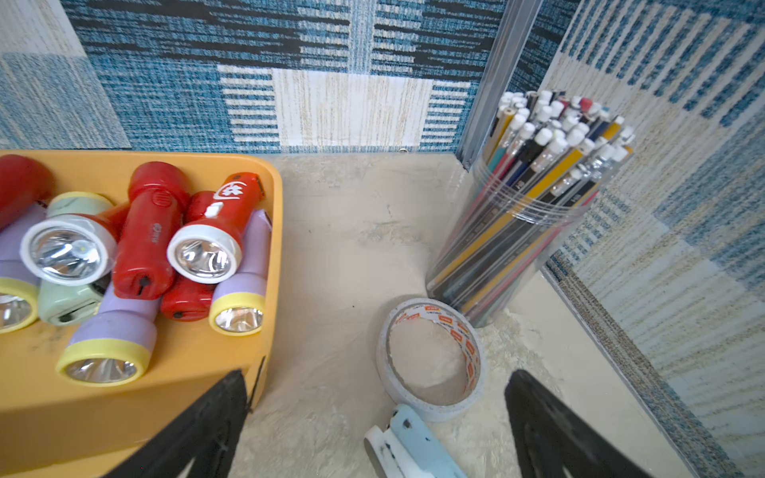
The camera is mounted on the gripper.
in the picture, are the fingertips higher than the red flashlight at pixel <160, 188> No.
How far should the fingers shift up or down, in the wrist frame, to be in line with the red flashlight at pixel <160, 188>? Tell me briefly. Around 16 millimetres up, I think.
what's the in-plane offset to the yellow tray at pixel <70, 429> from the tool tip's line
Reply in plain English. Needs 207 millimetres left and 100 millimetres down to point at the yellow tray.
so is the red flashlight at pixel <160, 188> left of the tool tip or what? Yes
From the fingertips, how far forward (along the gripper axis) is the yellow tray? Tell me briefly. Roughly 42 millimetres.
